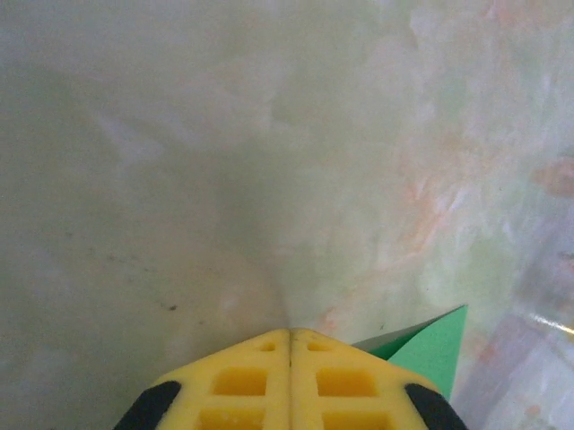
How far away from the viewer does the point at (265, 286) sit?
About 8.6 centimeters
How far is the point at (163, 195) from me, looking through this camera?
About 6.7 centimeters
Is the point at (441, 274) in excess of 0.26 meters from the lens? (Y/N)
N
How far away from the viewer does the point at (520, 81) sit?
About 13.5 centimeters
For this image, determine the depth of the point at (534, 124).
About 15.0 centimeters
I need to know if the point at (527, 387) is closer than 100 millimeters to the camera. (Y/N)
N
